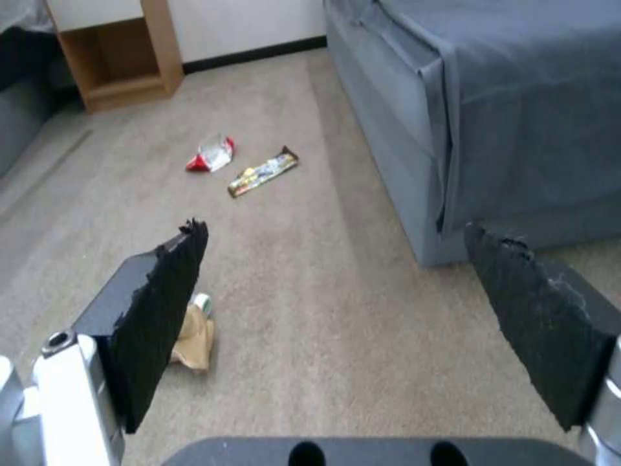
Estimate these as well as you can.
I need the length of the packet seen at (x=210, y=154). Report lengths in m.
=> 0.16
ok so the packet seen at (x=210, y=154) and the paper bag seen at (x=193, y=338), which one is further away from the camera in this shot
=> packet
